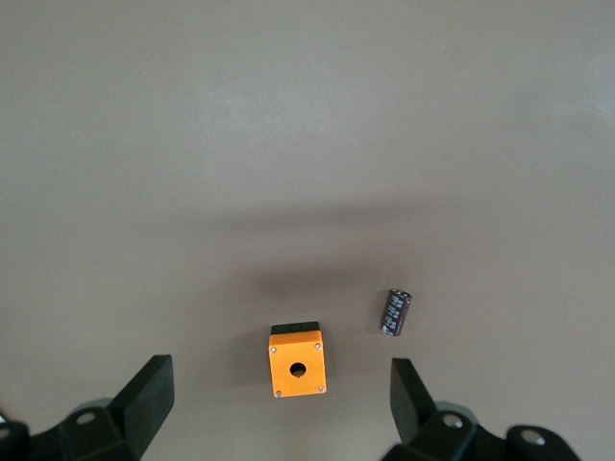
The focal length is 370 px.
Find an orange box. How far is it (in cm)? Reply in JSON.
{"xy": [295, 343], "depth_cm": 49.6}
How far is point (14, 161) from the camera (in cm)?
48.7
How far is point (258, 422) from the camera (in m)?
0.582
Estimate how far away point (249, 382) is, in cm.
56.7
